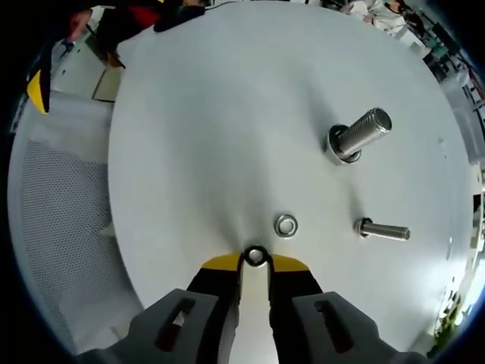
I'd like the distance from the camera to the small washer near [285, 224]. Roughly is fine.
The camera is separated from the small washer near [285, 224] by 12 centimetres.
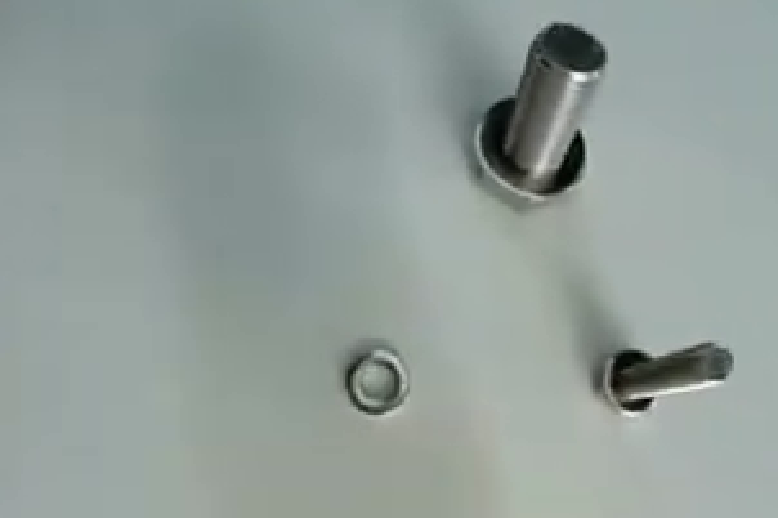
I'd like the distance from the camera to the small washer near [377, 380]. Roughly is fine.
The camera is separated from the small washer near [377, 380] by 16 centimetres.
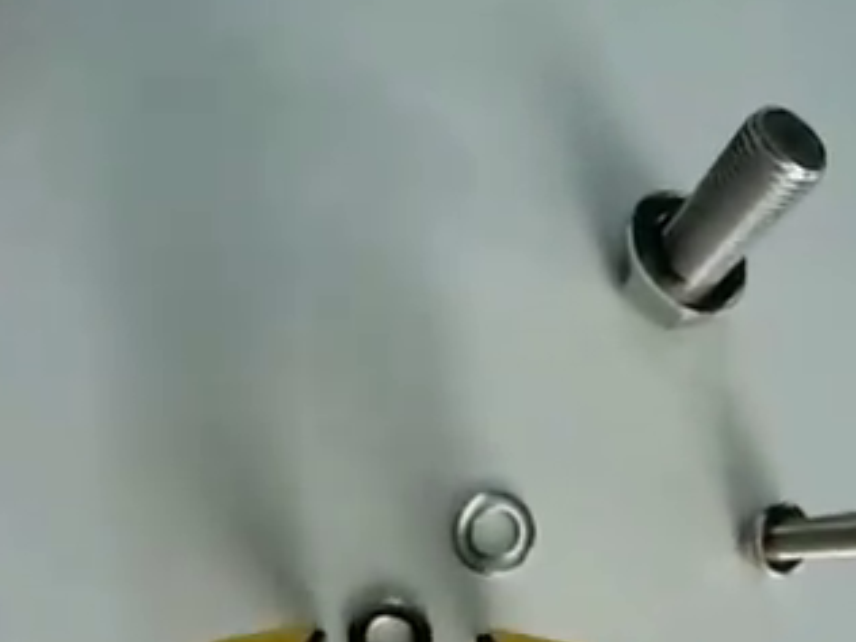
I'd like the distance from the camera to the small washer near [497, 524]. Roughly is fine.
The camera is separated from the small washer near [497, 524] by 13 centimetres.
